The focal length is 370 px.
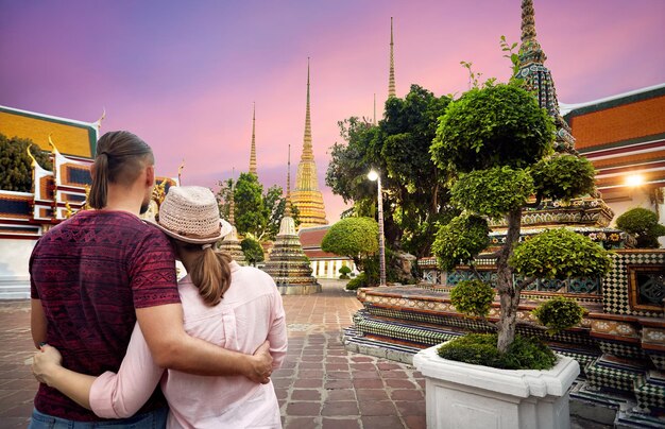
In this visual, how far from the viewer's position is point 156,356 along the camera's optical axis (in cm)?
118

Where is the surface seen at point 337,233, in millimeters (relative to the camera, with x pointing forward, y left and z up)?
(15656, -203, -791)

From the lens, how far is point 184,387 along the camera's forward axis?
1.35m

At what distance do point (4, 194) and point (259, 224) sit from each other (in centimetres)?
1474

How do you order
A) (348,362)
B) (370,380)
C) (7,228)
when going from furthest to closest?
(7,228), (348,362), (370,380)

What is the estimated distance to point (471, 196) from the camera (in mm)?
3018

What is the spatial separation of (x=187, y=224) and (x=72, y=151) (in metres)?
25.9

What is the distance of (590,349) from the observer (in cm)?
389

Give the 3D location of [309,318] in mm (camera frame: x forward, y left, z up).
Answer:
(9266, 575, -2608)

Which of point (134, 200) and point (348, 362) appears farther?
point (348, 362)

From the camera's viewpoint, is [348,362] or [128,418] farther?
[348,362]

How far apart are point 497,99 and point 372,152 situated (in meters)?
12.4

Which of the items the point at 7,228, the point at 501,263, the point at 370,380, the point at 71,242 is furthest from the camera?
the point at 7,228

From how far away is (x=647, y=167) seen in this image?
15.6 m

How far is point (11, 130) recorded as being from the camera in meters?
21.0

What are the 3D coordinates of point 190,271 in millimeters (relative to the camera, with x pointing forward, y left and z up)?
(1394, 537, -215)

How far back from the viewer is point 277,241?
18.5 meters

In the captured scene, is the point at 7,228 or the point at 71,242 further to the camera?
the point at 7,228

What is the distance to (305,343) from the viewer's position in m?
6.37

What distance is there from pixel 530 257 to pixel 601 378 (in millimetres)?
1732

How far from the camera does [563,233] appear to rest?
110 inches

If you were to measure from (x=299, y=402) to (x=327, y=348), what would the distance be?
2265mm

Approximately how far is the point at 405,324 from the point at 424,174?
10.7 m
